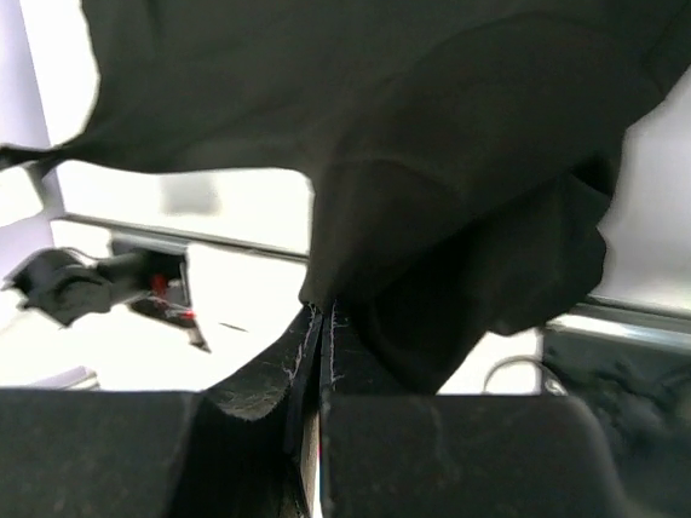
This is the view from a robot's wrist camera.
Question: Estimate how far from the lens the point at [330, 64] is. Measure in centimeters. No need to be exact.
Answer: I'd say 36 cm.

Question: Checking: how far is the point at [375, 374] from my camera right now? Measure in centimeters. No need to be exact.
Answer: 9 cm or so.

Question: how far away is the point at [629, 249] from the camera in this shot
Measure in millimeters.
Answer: Maybe 275 mm.

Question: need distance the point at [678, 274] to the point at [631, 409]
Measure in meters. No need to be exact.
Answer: Approximately 0.09 m.

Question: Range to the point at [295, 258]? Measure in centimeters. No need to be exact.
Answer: 46 cm from the camera.

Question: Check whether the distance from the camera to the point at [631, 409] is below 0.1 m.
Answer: No

